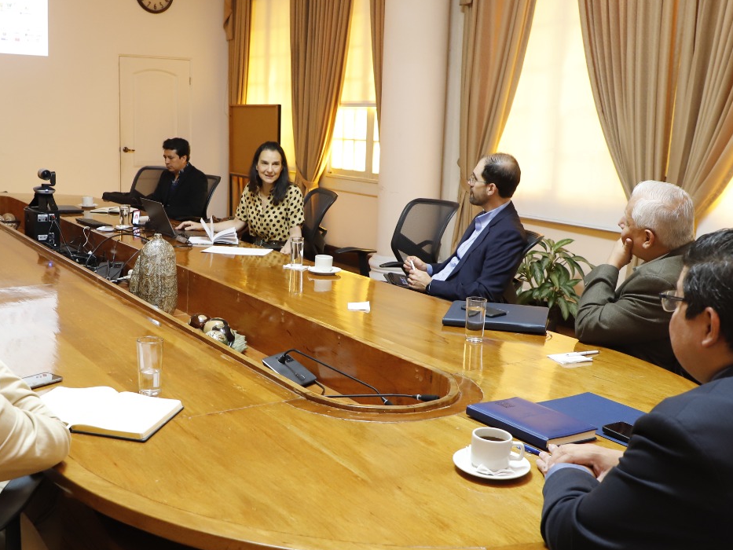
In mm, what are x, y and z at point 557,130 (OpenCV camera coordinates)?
(1229, -946, 5244)

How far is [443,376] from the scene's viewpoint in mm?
2037

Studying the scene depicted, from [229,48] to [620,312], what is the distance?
6.95 metres

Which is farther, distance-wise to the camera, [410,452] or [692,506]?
[410,452]

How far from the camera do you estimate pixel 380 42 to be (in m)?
6.35

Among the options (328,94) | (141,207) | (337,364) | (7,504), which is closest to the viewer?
(7,504)

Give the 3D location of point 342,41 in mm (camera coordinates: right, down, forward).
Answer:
(-222, -2038, 6798)

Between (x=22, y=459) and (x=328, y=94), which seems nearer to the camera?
(x=22, y=459)

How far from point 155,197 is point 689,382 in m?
4.49

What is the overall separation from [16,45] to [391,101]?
154 inches

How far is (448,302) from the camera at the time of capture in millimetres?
2954

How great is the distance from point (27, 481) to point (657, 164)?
3.96m

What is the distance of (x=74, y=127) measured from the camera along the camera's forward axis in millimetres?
7617

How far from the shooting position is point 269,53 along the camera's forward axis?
8.01m

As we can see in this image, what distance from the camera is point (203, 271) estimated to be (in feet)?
10.8

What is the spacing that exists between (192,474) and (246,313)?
1466 mm

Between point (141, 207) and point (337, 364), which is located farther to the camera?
point (141, 207)

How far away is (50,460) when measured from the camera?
1338 millimetres

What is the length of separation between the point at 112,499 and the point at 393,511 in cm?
48

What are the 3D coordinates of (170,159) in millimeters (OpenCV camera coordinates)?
(-1430, -846, 5562)

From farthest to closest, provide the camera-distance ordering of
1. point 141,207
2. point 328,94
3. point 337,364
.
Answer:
point 328,94 > point 141,207 > point 337,364

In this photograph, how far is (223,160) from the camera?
342 inches

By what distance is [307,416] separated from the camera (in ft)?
5.67
